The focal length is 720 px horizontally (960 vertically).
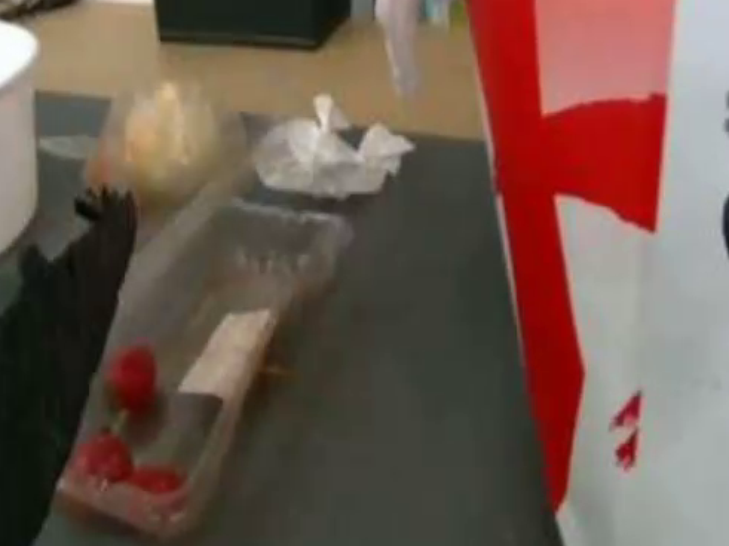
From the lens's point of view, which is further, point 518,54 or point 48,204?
point 48,204

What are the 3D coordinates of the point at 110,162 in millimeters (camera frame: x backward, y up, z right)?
(-529, 61, -185)

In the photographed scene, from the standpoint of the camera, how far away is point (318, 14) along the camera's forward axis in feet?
2.608

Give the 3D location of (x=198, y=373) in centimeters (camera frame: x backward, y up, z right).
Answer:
(-38.2, -3.9, -8.6)

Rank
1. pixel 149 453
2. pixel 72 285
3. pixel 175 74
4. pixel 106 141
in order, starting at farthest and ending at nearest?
pixel 175 74
pixel 106 141
pixel 149 453
pixel 72 285

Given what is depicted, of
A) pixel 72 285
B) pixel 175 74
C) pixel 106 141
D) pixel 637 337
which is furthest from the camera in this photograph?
pixel 175 74

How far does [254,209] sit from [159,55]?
1.338 ft

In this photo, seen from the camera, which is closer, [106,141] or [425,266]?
[425,266]

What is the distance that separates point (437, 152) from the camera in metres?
0.567

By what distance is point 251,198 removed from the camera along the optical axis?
0.528 m

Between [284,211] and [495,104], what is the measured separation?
0.220 metres

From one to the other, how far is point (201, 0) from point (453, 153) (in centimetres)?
39.1

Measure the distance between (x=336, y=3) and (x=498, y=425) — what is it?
57.5 cm

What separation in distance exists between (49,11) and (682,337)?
96.4 centimetres

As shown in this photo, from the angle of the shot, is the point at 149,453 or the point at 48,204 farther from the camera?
the point at 48,204

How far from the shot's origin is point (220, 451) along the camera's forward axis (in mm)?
343

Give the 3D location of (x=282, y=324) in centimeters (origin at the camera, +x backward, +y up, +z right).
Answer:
(-41.5, -2.1, -4.6)

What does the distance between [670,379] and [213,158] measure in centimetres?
38.2

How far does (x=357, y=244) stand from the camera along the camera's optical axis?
1.561 feet

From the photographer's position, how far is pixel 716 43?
7.55 inches

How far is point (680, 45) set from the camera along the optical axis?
0.195 meters

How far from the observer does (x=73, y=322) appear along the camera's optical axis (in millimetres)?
100

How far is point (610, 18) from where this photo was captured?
20.8 centimetres
